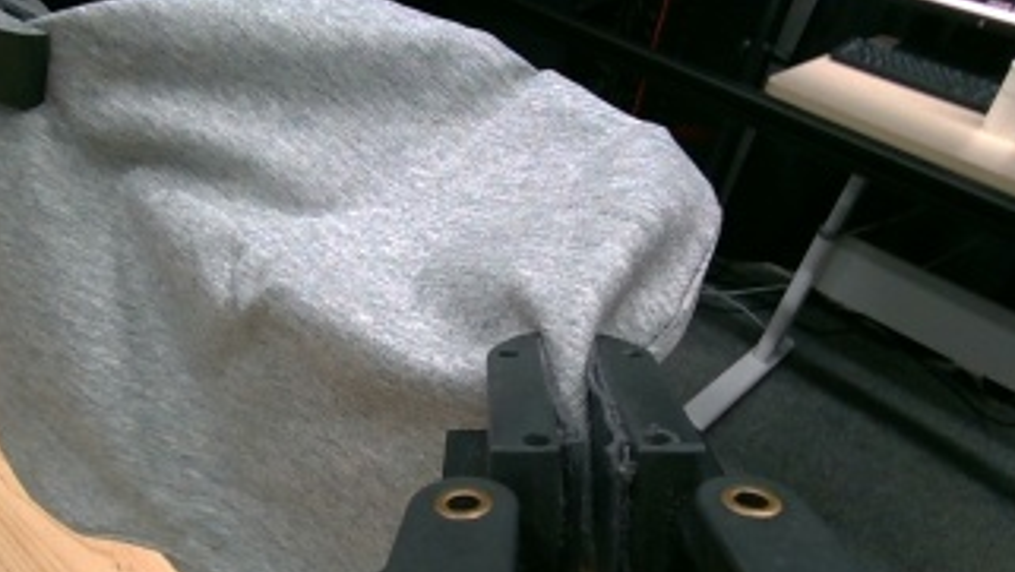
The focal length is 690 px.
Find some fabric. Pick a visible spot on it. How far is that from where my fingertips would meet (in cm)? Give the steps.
Where the fingertips would meet: at (559, 384), depth ≈ 11.2 cm
Fabric: at (301, 197), depth ≈ 18.4 cm
Ahead = object depth - fingertip depth = 18.4 - 11.2 = 7.2 cm
Right of the fingertips ≈ -6.3 cm
Down from the fingertips ≈ -4.6 cm
Total distance = sqrt(ahead^2 + right^2 + down^2) = sqrt(7.2^2 + (-6.3)^2 + (-4.6)^2) = 10.6 cm
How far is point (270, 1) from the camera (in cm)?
17.9
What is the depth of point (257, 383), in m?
0.17
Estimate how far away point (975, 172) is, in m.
0.90
